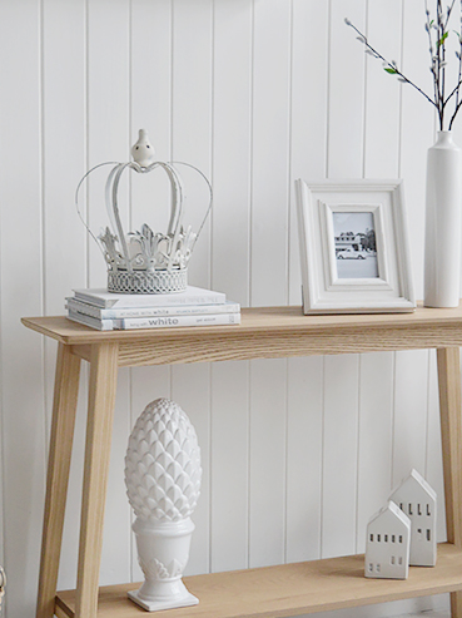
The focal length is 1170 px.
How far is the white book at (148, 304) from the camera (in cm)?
218.4
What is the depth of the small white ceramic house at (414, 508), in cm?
257.8
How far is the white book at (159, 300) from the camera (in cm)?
218.6
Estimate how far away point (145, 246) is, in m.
2.225
